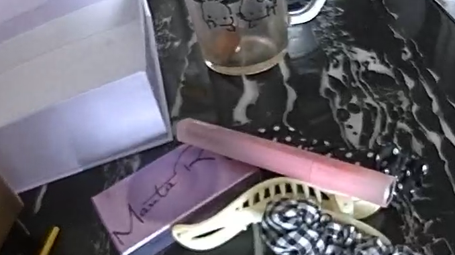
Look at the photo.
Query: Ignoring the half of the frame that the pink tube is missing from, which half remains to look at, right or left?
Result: Right
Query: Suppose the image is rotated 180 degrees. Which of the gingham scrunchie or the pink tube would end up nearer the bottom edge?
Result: The pink tube
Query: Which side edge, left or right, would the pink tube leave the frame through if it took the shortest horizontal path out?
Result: Right
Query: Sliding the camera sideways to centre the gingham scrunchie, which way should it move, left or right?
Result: Right
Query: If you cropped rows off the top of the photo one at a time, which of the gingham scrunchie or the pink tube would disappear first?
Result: The pink tube
